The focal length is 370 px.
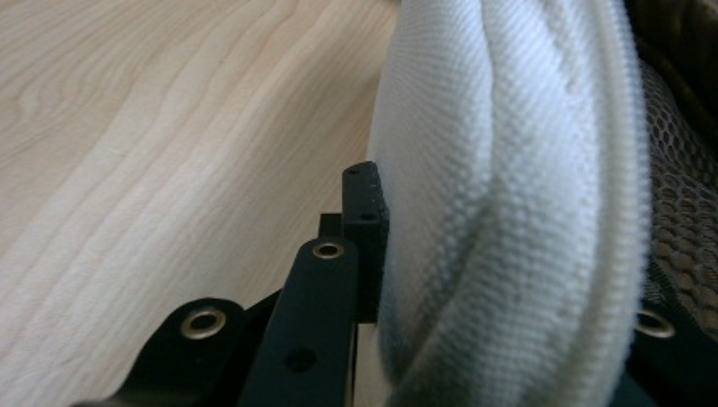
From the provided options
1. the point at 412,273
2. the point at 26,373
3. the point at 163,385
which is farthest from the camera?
the point at 26,373

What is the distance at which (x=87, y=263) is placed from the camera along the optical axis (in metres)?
0.136

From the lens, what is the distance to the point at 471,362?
60 millimetres

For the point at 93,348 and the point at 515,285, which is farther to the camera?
the point at 93,348

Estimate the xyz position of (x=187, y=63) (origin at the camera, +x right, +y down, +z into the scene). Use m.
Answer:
(-0.094, -0.077, 0.200)

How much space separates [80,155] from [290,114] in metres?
0.098

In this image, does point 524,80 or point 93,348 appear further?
point 93,348

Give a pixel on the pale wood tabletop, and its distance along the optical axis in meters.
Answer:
(153, 153), 0.167 meters

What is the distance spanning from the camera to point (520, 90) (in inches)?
2.43

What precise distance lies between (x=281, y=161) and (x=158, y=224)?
6.3cm

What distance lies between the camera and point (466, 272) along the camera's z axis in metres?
0.063

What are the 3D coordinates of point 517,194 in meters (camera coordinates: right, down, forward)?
(0.025, -0.002, 0.058)

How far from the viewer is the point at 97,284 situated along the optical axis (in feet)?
0.439

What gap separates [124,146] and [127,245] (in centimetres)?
4.9

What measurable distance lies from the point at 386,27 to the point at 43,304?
257 millimetres

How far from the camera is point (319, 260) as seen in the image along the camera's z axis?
76mm

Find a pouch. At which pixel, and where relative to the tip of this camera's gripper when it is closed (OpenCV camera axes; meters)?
(498, 211), offset (0.018, 0.006, -0.048)

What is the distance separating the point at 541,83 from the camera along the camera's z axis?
61 mm

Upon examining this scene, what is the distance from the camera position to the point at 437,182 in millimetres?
70
